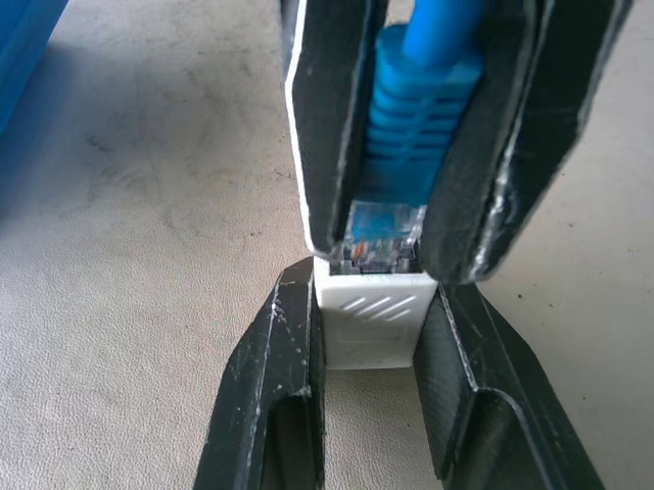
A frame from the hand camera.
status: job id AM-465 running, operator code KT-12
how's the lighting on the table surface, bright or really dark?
fairly bright
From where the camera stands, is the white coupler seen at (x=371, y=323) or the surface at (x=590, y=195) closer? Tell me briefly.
I'd say the white coupler seen at (x=371, y=323).
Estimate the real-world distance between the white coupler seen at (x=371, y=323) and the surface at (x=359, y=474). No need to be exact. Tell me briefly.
Estimated: 1 inch.
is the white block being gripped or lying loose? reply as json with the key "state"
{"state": "gripped"}
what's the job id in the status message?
the job id is AM-465.
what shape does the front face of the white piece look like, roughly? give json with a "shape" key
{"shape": "rectangle"}
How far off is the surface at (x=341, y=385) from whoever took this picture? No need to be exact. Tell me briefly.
Looks like 3 inches.
